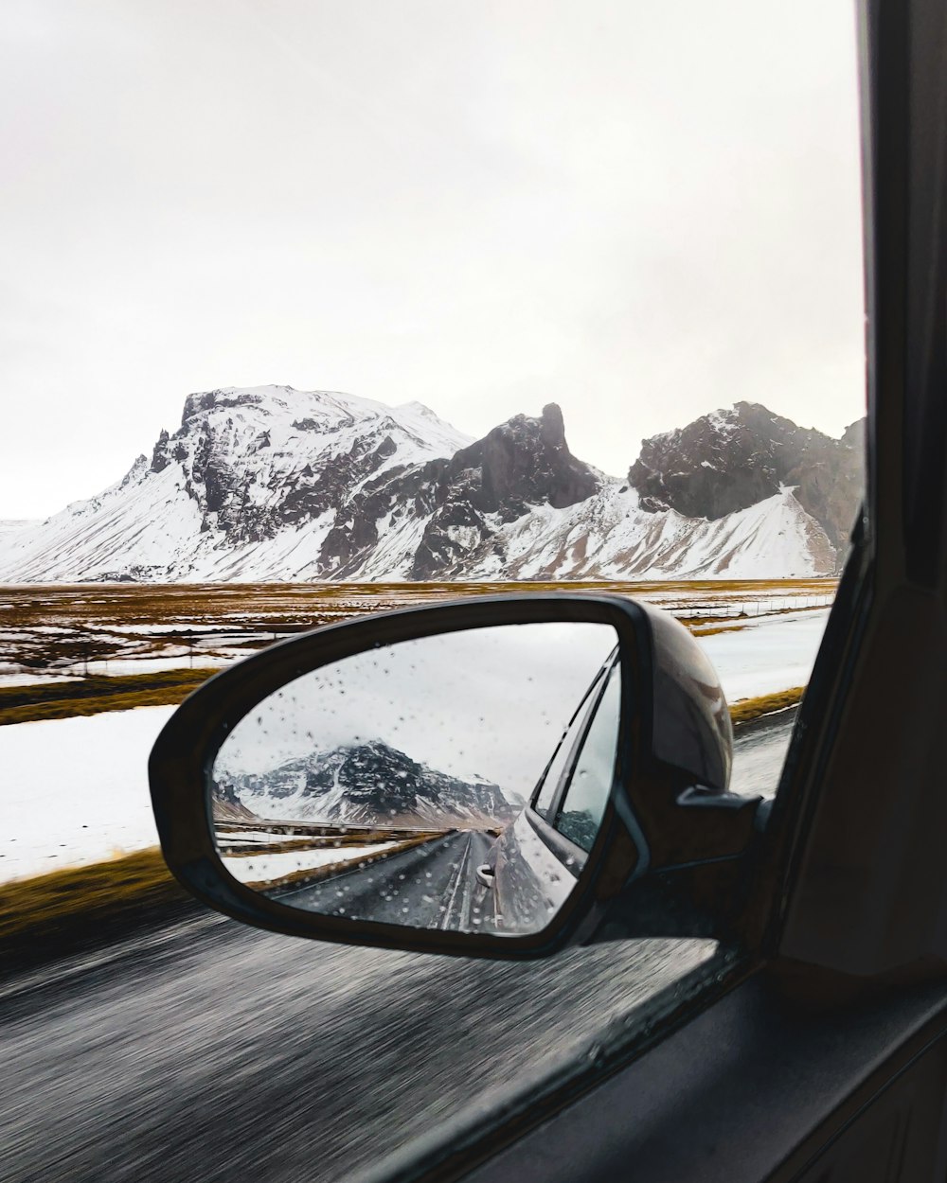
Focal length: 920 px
For this image, determine the depth of the mirror housing. [centimetres] A rough figure will do. -> The camera is separated from the mirror housing by 31cm.
Give the depth of the mirror glass at (x=426, y=779) relative to the camera. [centimetres] A rough figure will do. -> The camera depth at the mirror glass at (x=426, y=779) is 38cm.
Work out how far the spot at (x=602, y=888) is from the spot at (x=273, y=735). [centimetres] A rough figure will do. -> A straight line from the spot at (x=602, y=888) to the spot at (x=273, y=735) would be 15cm long.
The spot at (x=482, y=997) vs the spot at (x=602, y=888), which is nearer the lens? -> Between the spot at (x=482, y=997) and the spot at (x=602, y=888), the one that comes first in depth is the spot at (x=602, y=888).
How far is the car side mirror from me, looking through this camera, in centimetres? A rough figure will do. -> The car side mirror has a depth from the camera of 38cm.
need distance the mirror glass at (x=426, y=779) to the spot at (x=482, y=997)
[centimetres] A rough figure will do. -> Between the mirror glass at (x=426, y=779) and the spot at (x=482, y=997), the distance is 9cm.
Give the depth of the spot at (x=928, y=967) relative to the camera. [centimetres] A rough figure will do. -> Seen from the camera, the spot at (x=928, y=967) lies at a depth of 33cm.
